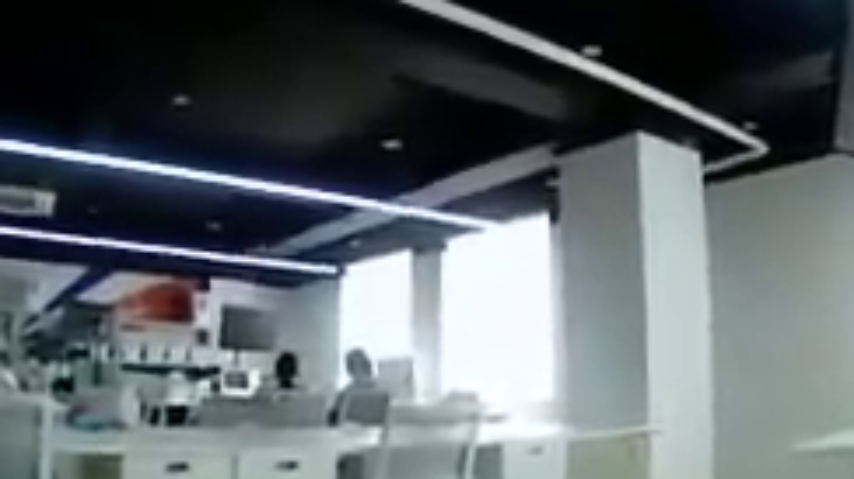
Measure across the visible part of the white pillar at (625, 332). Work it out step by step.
True size ≈ 101.6 cm
Opposite edges: (561, 335), (708, 330)
Size in the image = sqrt((708 - 561)^2 + (335 - 330)^2) = 147 px
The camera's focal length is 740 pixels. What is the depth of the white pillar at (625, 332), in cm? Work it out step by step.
Depth = focal length * true size / size in the image = 740 * 101.6 / 147 = 511.5 cm
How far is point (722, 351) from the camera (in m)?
5.311
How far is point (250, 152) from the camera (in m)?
5.215
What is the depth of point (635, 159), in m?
4.917
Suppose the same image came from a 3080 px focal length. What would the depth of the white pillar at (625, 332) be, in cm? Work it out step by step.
Depth = focal length * true size / size in the image = 3080 * 101.6 / 147 = 2128.8 cm
